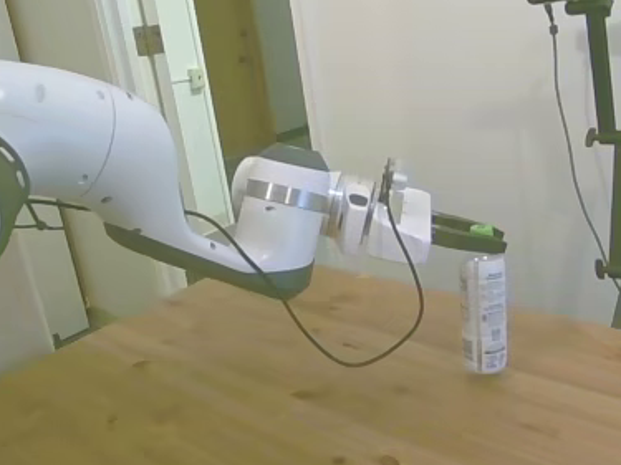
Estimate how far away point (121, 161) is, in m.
0.561
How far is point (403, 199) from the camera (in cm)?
87.6
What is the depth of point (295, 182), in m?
0.723
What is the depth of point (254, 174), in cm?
74.6
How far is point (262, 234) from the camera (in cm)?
72.1
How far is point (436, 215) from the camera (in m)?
0.858
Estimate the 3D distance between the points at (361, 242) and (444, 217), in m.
0.140
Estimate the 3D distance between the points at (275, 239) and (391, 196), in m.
0.222
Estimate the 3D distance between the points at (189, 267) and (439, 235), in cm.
31.5
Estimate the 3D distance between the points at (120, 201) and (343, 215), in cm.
29.7
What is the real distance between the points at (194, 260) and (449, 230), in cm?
32.2
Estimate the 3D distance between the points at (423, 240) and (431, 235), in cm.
6.4
